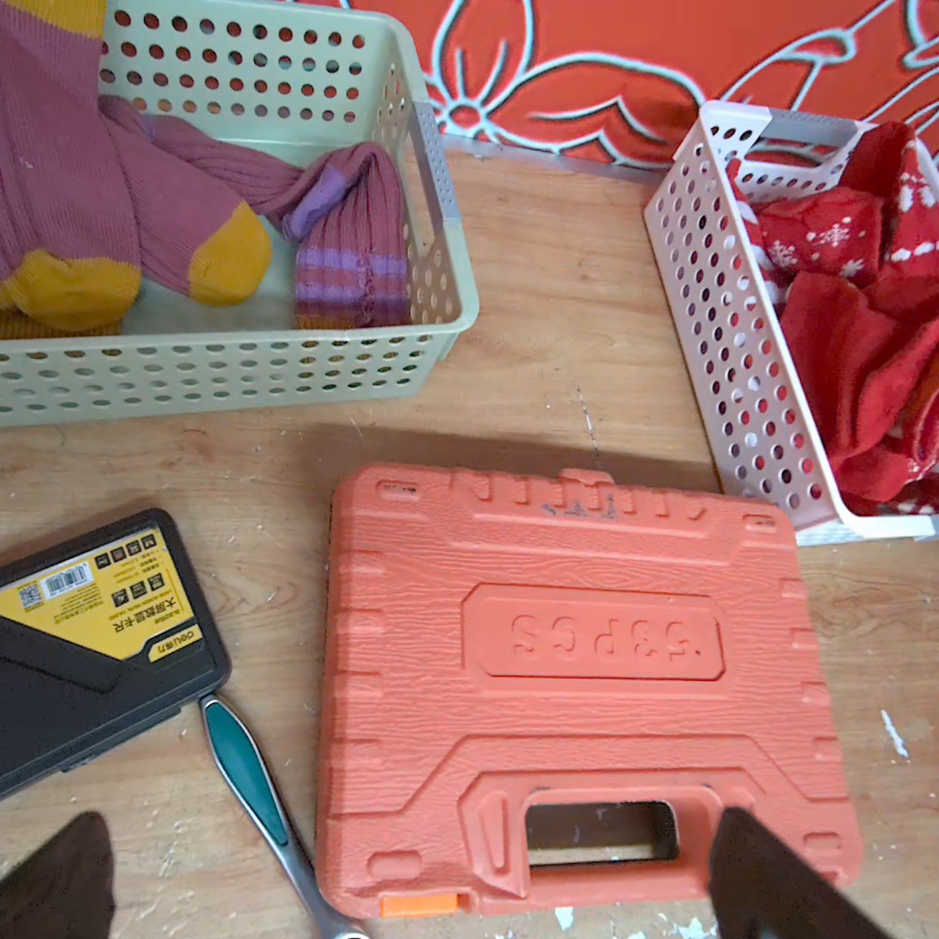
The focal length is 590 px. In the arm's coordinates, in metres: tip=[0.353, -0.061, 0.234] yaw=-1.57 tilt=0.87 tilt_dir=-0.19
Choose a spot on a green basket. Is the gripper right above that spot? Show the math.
Green basket: pixel (324, 85)
Going straight down, the gripper lands at: (315, 789)
Offset right in the picture ≈ -0.019 m
Offset up in the picture ≈ 0.390 m
Picture right, in the arm's axes = (cos(yaw), sin(yaw)) = (cos(-1.57), sin(-1.57)) = (0.001, -1.000)
Picture up, in the arm's axes = (-sin(yaw), cos(yaw)) = (1.000, 0.001)
Move = offset right × picture right + offset up × picture up = -0.019 × (0.001, -1.000) + 0.390 × (1.000, 0.001) = (0.390, 0.019) m
Target = tip + move = (0.353, -0.061) + (0.390, 0.019) = (0.743, -0.042) m
Distance to move = √(0.390² + 0.019²) = 0.390 m
Lined up (within 0.02 m)? 0.390 ≥ 0.02, so no
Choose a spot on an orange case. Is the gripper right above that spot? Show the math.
Orange case: pixel (574, 641)
Going straight down, the gripper lands at: (315, 789)
Offset right in the picture ≈ 0.120 m
Offset up in the picture ≈ 0.061 m
Picture right, in the arm's axes = (cos(yaw), sin(yaw)) = (cos(-1.57), sin(-1.57)) = (0.001, -1.000)
Picture up, in the arm's axes = (-sin(yaw), cos(yaw)) = (1.000, 0.001)
Move = offset right × picture right + offset up × picture up = 0.120 × (0.001, -1.000) + 0.061 × (1.000, 0.001) = (0.061, -0.120) m
Target = tip + move = (0.353, -0.061) + (0.061, -0.120) = (0.414, -0.181) m
Distance to move = √(0.061² + (-0.120)²) = 0.135 m
Lined up (within 0.02 m)? 0.135 ≥ 0.02, so no
